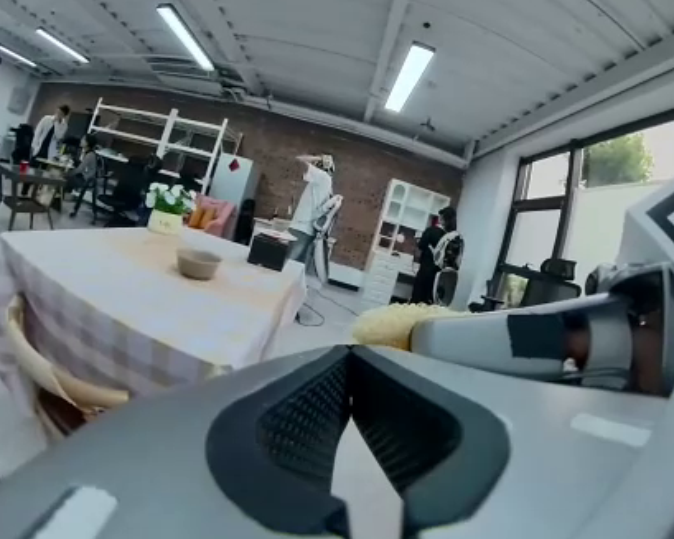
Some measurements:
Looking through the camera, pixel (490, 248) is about 2.91 metres away.
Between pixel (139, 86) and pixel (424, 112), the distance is 5.15 metres.
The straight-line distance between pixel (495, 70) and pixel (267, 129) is 3.33 metres.
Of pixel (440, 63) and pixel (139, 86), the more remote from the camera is pixel (139, 86).
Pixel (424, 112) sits 2.91 metres from the camera.
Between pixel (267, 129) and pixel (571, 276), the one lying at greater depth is pixel (267, 129).
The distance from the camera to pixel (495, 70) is 1.66 metres.
